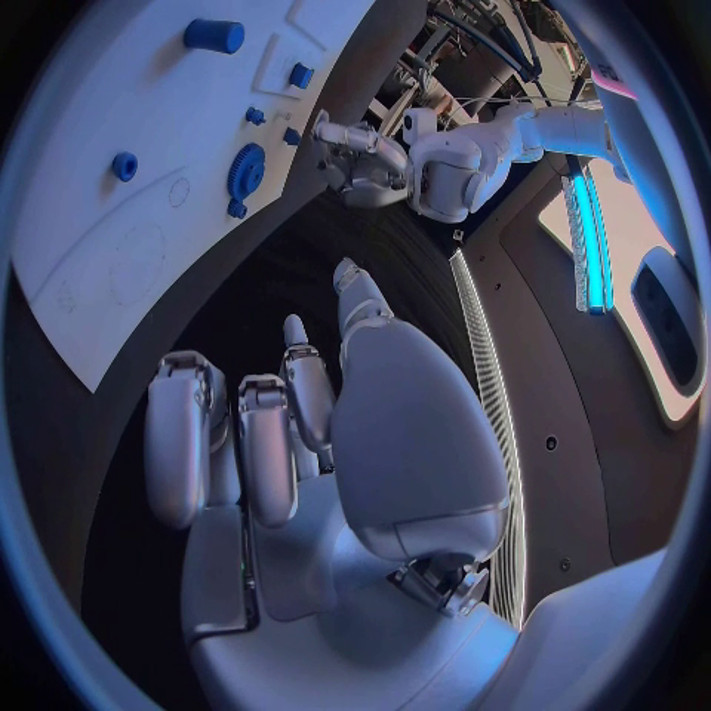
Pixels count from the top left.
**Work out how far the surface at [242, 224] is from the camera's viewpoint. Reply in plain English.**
The surface at [242, 224] sits 0.274 m from the camera.

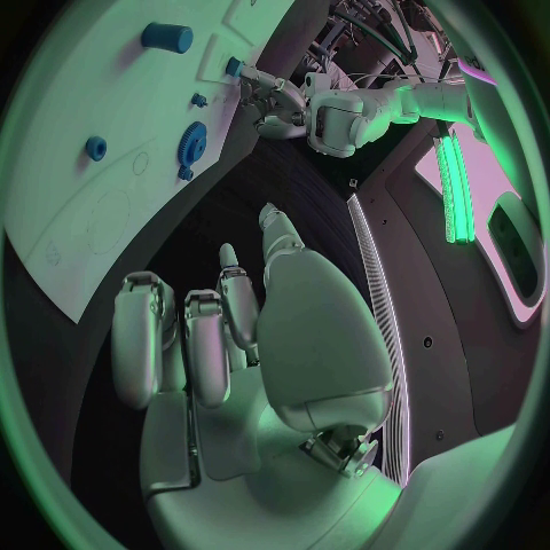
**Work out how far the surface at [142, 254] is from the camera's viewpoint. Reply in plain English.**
The surface at [142, 254] sits 0.218 m from the camera.

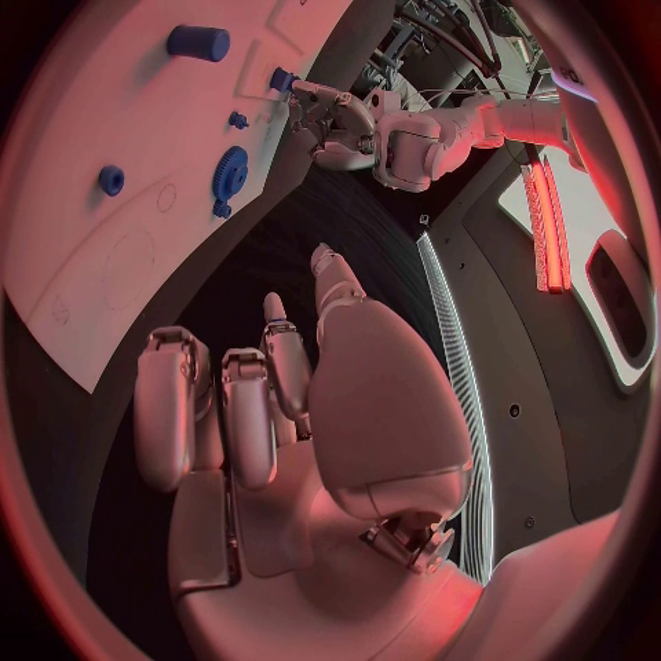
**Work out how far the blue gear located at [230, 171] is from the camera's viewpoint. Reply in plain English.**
The blue gear located at [230, 171] sits 0.173 m from the camera.

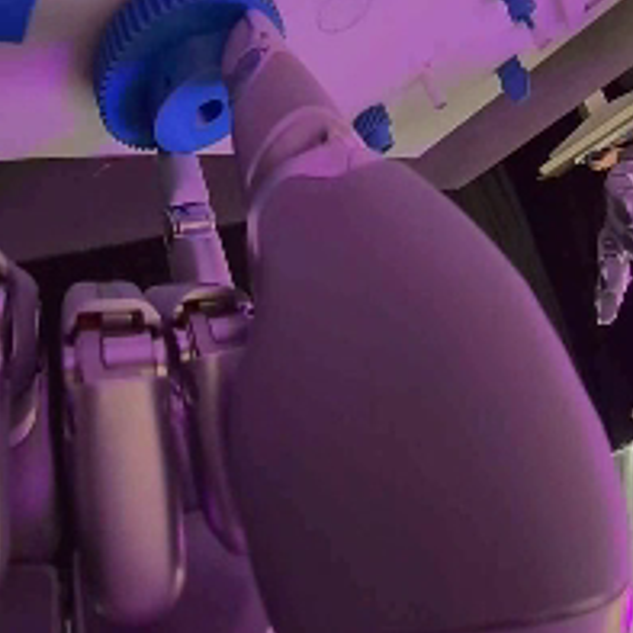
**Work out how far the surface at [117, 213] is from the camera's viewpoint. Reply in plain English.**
The surface at [117, 213] sits 0.207 m from the camera.

